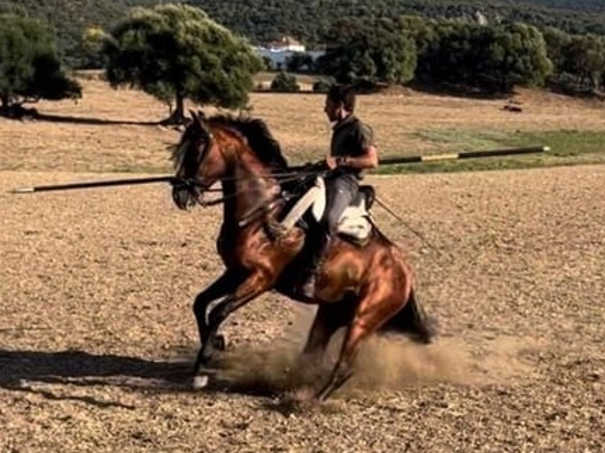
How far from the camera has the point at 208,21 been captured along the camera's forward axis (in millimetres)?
36683

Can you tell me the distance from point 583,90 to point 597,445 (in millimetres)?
54364

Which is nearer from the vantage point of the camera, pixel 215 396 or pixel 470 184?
pixel 215 396

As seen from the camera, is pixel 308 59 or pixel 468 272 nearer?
pixel 468 272

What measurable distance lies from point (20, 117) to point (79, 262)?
24.0 metres

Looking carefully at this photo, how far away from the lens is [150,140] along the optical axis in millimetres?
31933

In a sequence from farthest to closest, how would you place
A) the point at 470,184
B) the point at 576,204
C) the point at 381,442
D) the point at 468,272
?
the point at 470,184
the point at 576,204
the point at 468,272
the point at 381,442

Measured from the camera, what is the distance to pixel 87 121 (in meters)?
35.1

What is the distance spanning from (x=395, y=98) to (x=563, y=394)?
44.3 metres

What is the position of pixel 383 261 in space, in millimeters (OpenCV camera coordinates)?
(590, 253, 7313)

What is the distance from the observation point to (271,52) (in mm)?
77098

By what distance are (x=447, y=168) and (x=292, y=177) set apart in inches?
759

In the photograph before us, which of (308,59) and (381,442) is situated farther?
(308,59)

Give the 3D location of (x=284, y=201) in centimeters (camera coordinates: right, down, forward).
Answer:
(-13, -18, 709)

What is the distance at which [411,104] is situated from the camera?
48636 mm

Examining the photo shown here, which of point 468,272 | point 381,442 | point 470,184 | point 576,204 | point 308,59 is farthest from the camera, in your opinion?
point 308,59

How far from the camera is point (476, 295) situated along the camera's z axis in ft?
36.0

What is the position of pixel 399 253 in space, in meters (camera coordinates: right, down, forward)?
(0.73, 0.20, 7.62)

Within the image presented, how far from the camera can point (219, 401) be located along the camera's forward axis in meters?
7.21

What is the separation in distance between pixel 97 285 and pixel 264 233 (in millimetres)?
4721

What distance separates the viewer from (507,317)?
998cm

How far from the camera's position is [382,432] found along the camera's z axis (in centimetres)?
657

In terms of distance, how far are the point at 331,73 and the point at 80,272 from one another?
49694mm
